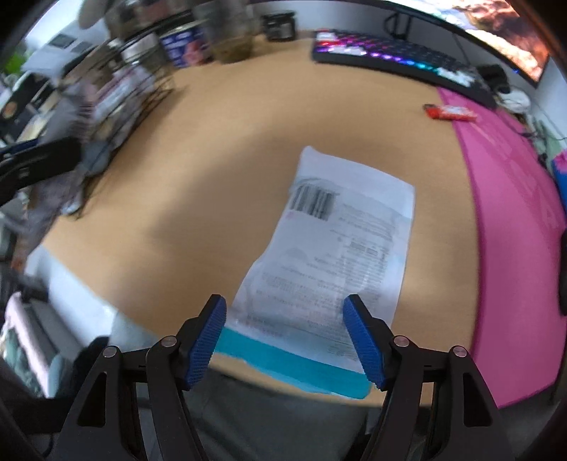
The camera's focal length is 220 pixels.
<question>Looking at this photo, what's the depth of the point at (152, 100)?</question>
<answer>approximately 0.243 meters</answer>
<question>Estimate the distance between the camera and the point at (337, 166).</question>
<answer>approximately 0.165 meters</answer>
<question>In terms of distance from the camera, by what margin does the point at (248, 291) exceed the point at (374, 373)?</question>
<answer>approximately 0.077 meters</answer>
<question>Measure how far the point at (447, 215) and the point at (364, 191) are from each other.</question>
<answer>approximately 0.076 meters</answer>
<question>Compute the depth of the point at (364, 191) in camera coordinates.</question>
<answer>approximately 0.156 meters</answer>
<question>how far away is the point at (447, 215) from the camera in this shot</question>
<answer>approximately 0.141 meters</answer>
